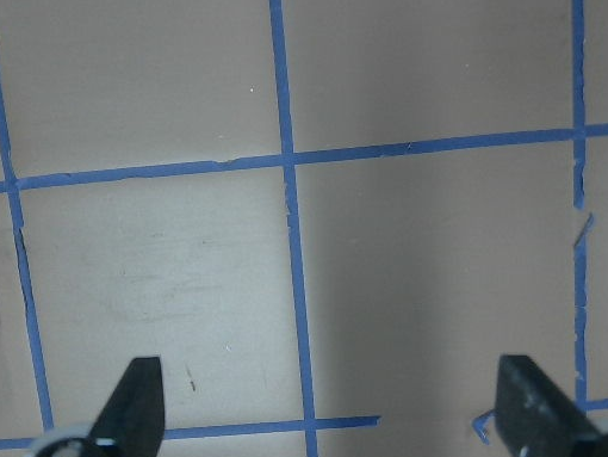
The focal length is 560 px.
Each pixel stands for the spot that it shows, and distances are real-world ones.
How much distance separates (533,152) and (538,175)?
0.067ft

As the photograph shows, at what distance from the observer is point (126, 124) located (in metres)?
0.470

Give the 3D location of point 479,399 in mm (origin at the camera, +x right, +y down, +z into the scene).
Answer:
(156, 152, 499)

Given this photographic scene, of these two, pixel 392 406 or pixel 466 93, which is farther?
pixel 392 406

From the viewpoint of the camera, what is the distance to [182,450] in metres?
0.508

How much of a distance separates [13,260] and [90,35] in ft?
0.678

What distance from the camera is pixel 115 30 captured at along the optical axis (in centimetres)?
46.0

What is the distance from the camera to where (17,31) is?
1.510 feet

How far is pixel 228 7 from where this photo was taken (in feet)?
1.498

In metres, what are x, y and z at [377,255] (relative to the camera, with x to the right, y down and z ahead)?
(0.063, 0.024, 0.483)

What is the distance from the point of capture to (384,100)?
46.6 cm

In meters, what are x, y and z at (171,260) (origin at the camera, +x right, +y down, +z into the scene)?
(-0.116, 0.028, 0.485)

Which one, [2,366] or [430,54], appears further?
[2,366]

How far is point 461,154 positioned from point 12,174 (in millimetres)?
385

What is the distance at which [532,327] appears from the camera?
48.9 cm

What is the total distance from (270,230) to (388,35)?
0.189 meters

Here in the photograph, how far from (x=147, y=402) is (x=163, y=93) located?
382mm

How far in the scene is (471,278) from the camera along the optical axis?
484 mm

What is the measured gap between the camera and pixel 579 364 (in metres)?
0.494

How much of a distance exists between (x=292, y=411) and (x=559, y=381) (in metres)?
0.238
